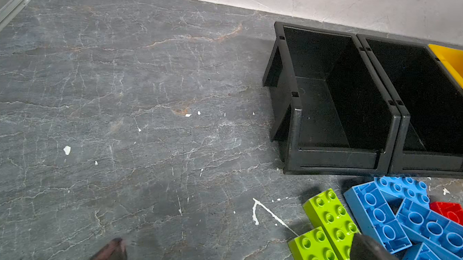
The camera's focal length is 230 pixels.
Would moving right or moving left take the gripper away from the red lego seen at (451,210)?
left
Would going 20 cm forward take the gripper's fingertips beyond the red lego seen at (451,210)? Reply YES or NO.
YES
